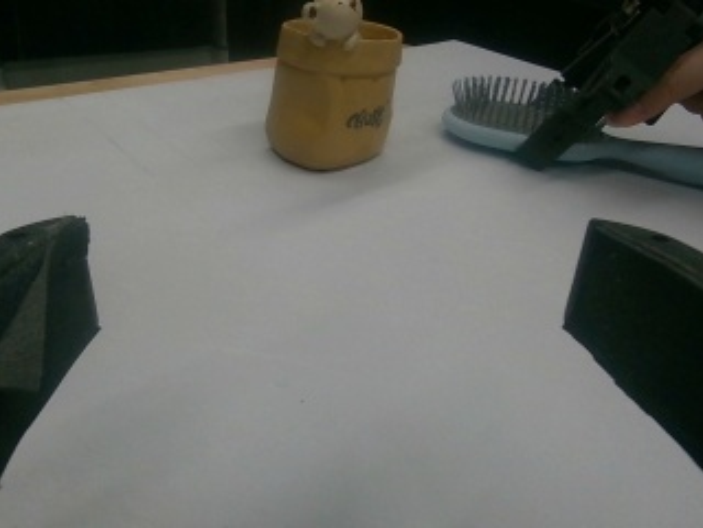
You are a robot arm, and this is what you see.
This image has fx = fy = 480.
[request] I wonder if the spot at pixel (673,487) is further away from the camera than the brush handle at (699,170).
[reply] No.
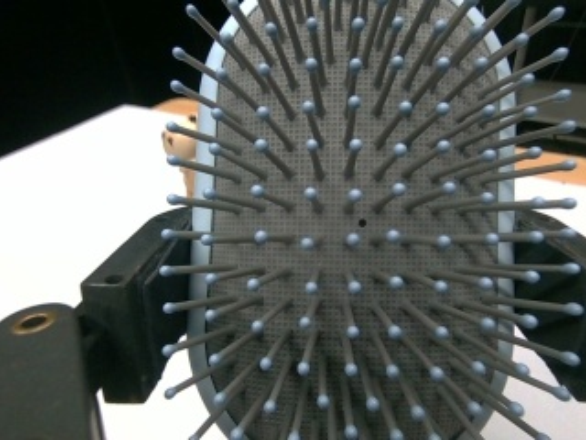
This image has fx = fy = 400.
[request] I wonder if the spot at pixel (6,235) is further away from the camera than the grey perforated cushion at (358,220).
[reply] Yes.
